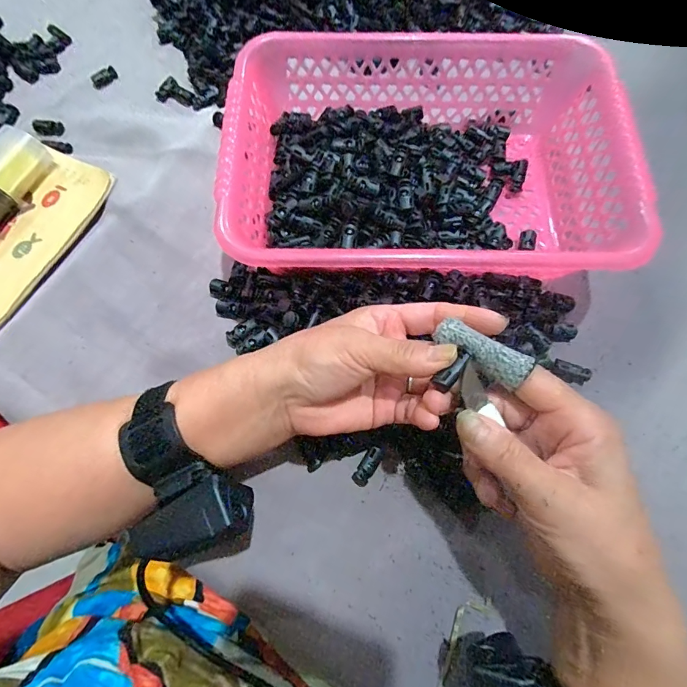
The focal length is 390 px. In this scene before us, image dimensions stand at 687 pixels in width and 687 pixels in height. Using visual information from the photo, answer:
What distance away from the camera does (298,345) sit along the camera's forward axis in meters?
0.23

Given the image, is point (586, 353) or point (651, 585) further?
point (586, 353)

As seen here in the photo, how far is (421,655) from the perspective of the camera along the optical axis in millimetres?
254

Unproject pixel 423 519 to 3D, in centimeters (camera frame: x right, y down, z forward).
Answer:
(5.7, 12.6, 28.2)

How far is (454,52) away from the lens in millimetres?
337

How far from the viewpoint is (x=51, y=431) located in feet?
0.77

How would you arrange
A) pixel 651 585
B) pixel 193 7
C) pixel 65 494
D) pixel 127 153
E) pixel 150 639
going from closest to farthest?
pixel 651 585, pixel 65 494, pixel 150 639, pixel 127 153, pixel 193 7

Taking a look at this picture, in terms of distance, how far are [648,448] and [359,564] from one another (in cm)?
23.3

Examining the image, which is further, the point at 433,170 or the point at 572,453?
the point at 433,170

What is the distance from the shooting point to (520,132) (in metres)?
0.39

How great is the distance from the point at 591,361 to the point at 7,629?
554 mm

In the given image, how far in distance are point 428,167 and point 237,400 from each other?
0.824 feet

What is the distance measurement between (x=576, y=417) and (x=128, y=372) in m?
0.31

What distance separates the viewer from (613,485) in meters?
0.18

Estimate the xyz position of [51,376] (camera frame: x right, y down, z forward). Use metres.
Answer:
(-0.233, 0.027, 0.314)

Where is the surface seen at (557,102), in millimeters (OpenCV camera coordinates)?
(193, -217, 358)

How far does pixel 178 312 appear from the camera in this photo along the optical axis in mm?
336

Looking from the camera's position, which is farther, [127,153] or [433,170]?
[127,153]

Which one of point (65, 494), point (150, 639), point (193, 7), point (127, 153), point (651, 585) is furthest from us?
point (193, 7)

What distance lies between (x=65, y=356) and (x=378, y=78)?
1.176ft

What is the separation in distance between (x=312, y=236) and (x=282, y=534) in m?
0.22

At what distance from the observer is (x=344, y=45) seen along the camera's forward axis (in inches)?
13.13

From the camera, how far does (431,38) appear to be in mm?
330
